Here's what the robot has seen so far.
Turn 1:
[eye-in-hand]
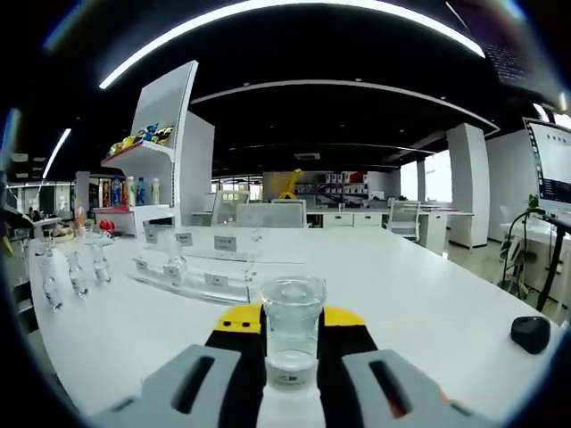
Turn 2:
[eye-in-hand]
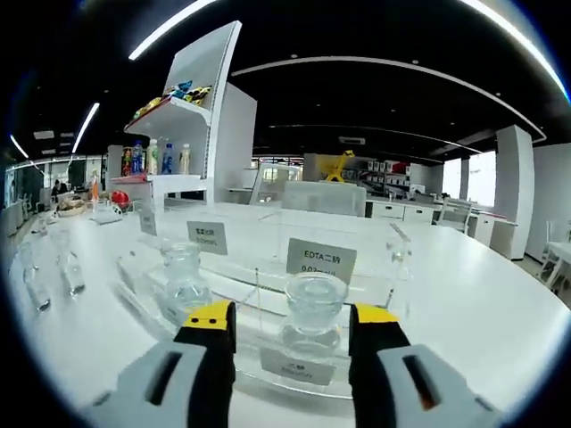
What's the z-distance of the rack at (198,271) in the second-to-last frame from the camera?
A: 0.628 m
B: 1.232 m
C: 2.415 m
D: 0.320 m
D
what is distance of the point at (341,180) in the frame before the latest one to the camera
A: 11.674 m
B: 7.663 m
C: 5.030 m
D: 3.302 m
C
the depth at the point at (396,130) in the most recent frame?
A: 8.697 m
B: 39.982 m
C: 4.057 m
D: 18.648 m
C
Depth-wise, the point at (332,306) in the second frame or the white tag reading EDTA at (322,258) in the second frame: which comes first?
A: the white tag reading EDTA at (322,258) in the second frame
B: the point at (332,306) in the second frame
B
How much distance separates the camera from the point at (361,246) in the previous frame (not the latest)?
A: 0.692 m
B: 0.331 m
A
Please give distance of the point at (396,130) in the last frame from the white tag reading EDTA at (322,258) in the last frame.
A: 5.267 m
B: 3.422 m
A
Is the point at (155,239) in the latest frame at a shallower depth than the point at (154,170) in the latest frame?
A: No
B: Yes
B
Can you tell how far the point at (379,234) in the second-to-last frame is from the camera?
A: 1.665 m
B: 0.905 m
B
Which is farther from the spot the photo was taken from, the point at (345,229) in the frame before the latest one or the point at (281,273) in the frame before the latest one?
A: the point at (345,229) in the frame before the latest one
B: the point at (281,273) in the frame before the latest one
A
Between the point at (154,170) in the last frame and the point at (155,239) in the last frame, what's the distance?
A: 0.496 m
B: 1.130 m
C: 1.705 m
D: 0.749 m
D
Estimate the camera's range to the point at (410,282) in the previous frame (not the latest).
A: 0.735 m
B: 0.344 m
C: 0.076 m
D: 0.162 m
B
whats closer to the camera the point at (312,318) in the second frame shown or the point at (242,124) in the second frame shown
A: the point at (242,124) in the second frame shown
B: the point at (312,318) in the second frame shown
B
